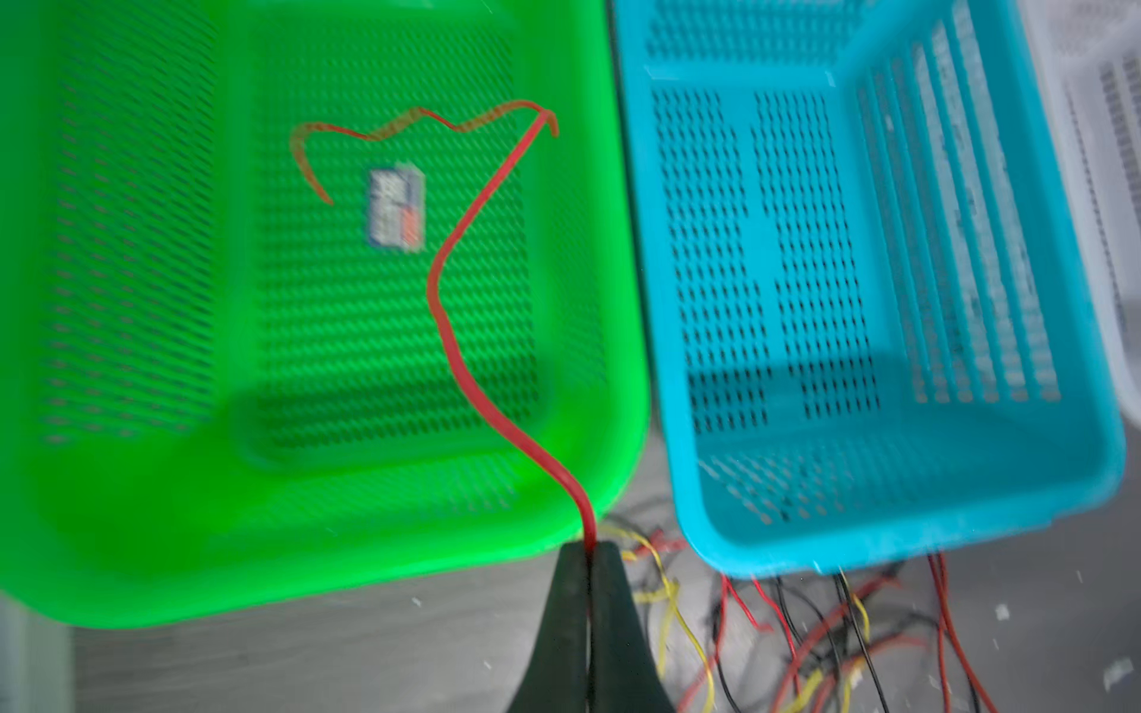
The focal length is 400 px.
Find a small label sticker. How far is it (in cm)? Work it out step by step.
Location: (394, 184)
Edge pixels: (396, 166), (396, 249)
Span in the image = 249 - 166 = 83 px
Actual span ≈ 5.4 cm
Depth = focal length × actual span / span in the image = 400 × 5.4 / 83 = 26.0 cm
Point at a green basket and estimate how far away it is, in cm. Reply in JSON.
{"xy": [247, 447], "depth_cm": 23.1}
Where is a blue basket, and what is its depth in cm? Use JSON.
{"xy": [889, 412], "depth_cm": 30.5}
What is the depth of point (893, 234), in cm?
30.9
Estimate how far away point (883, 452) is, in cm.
25.8
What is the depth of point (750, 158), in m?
0.316
